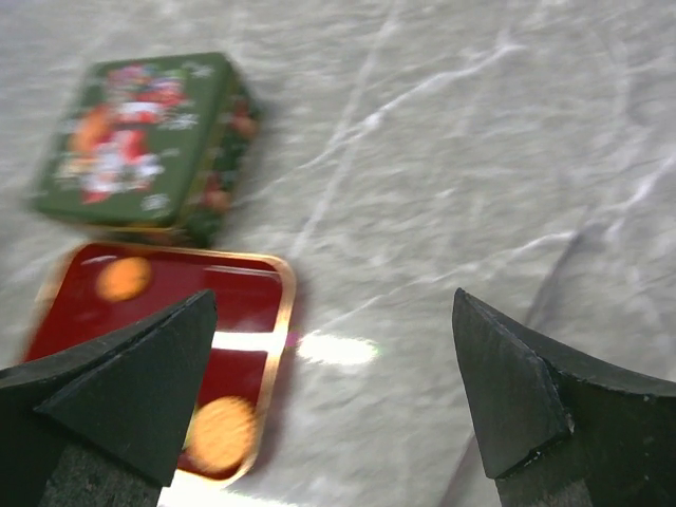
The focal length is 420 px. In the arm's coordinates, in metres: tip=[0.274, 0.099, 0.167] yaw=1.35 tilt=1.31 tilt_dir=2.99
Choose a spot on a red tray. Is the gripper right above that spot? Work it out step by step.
Red tray: pixel (255, 285)
Where the gripper would land: (398, 369)
Error right in the picture ≈ -0.113 m
Error up in the picture ≈ 0.070 m
Picture right, in the arm's axes = (cos(yaw), sin(yaw)) = (cos(1.35), sin(1.35)) = (0.219, 0.976)
Picture up, in the arm's axes = (-sin(yaw), cos(yaw)) = (-0.976, 0.219)
Move = error right · picture right + error up · picture up = -0.113 · (0.219, 0.976) + 0.070 · (-0.976, 0.219) = (-0.093, -0.095) m
Target = tip + move = (0.274, 0.099) + (-0.093, -0.095) = (0.181, 0.004) m
Length of the move = √((-0.093)² + (-0.095)²) = 0.133 m
Lined up (within 0.02 m)? 0.133 ≥ 0.02, so no
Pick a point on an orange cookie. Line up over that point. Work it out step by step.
Orange cookie: pixel (224, 425)
Where the gripper would land: (398, 369)
Error right in the picture ≈ -0.123 m
Error up in the picture ≈ -0.037 m
Picture right, in the arm's axes = (cos(yaw), sin(yaw)) = (cos(1.35), sin(1.35)) = (0.219, 0.976)
Picture up, in the arm's axes = (-sin(yaw), cos(yaw)) = (-0.976, 0.219)
Move = error right · picture right + error up · picture up = -0.123 · (0.219, 0.976) + (-0.037) · (-0.976, 0.219) = (0.009, -0.128) m
Target = tip + move = (0.274, 0.099) + (0.009, -0.128) = (0.283, -0.029) m
Length of the move = √(0.009² + (-0.128)²) = 0.128 m
Already lined up (within 0.02 m)? 0.128 ≥ 0.02, so no
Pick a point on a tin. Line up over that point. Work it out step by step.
Tin: pixel (153, 137)
Where the gripper would land: (398, 369)
Error right in the picture ≈ -0.189 m
Error up in the picture ≈ 0.187 m
Picture right, in the arm's axes = (cos(yaw), sin(yaw)) = (cos(1.35), sin(1.35)) = (0.219, 0.976)
Picture up, in the arm's axes = (-sin(yaw), cos(yaw)) = (-0.976, 0.219)
Move = error right · picture right + error up · picture up = -0.189 · (0.219, 0.976) + 0.187 · (-0.976, 0.219) = (-0.224, -0.144) m
Target = tip + move = (0.274, 0.099) + (-0.224, -0.144) = (0.050, -0.045) m
Length of the move = √((-0.224)² + (-0.144)²) = 0.266 m
Already lined up (within 0.02 m)? 0.266 ≥ 0.02, so no
